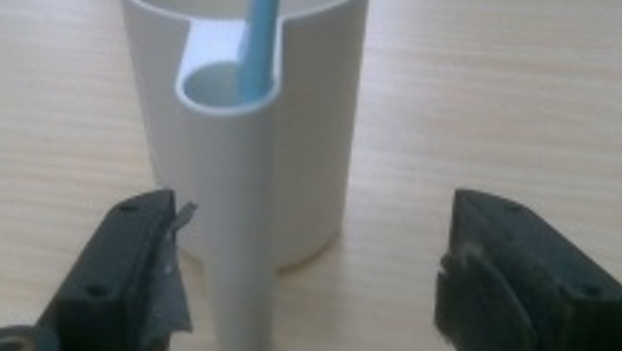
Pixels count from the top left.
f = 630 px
is the surface at 30,208 further away than 60 cm from cam

No

Which one is deeper in the image, the surface at 594,197 or the surface at 151,122?

The surface at 594,197

I'm trying to figure out if the white cup at 300,79 or the surface at 96,142 is closer to the camera. Which?

The white cup at 300,79

The surface at 493,332 closer than the surface at 53,179?

Yes

What's the distance from my viewpoint to the surface at 352,248?

About 23.8 cm

